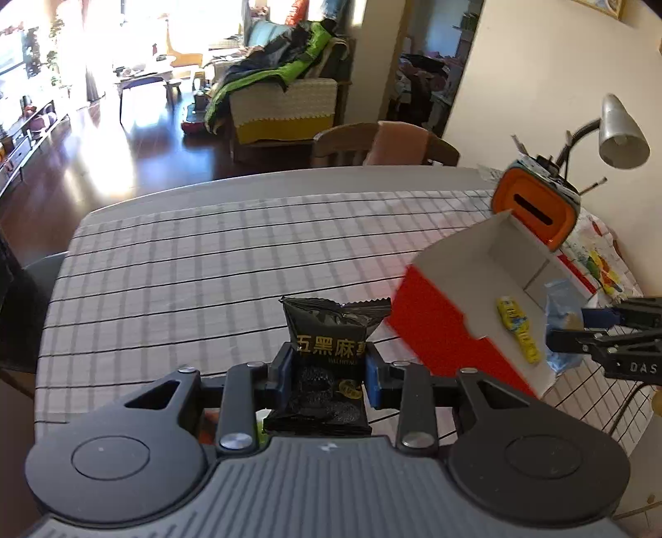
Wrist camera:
Tell me how far it is between the red box seen at (450, 330) and the black sesame packet seen at (331, 355). Don't use digits.
Two hundred seventeen millimetres.
In this picture, how far from the camera is the red box seen at (450, 330)? Don't use digits.
Three hundred three millimetres.
Determine whether the black sesame packet seen at (331, 355) or the surface at (460, 146) is closer to the camera.
The black sesame packet seen at (331, 355).
distance camera the surface at (162, 43)
Don't use digits.
Two thousand seven hundred ten millimetres.
Depth reading at the surface at (204, 354)? Don't use digits.
Three hundred thirty-four millimetres.
